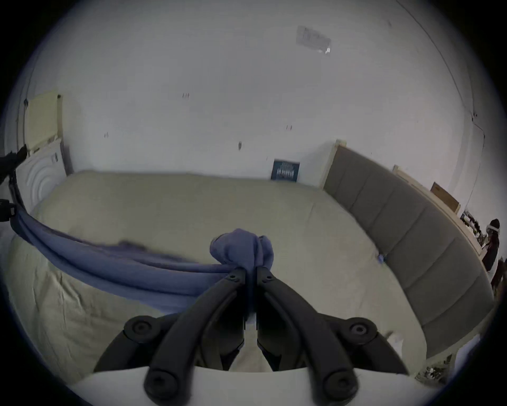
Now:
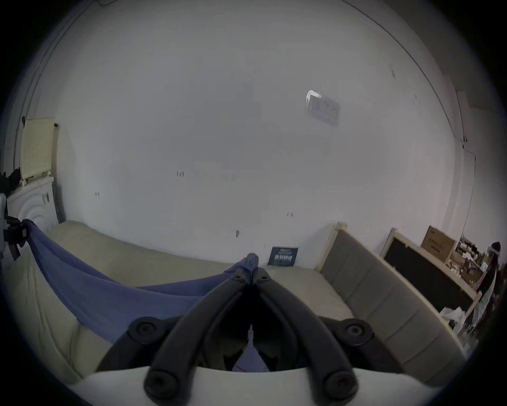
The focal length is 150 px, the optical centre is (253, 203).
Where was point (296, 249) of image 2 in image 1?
[298, 164]
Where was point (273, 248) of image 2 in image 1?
[275, 162]
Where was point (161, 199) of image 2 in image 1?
[168, 121]
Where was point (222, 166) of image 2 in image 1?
[224, 84]
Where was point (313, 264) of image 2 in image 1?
[316, 182]
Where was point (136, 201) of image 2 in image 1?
[144, 128]
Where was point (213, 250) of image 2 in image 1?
[217, 165]
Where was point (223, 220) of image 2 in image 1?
[226, 133]
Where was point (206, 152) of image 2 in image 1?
[210, 75]
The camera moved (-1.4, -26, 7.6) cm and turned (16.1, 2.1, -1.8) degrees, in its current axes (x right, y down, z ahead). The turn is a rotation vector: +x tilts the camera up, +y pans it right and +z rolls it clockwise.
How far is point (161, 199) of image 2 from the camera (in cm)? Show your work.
In image 1: (168, 121)
Lens distortion: too large to triangulate
Depth ~ 69.9 cm
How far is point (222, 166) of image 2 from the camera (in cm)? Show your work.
In image 1: (224, 84)
Lens distortion: too large to triangulate
Depth ~ 69.8 cm
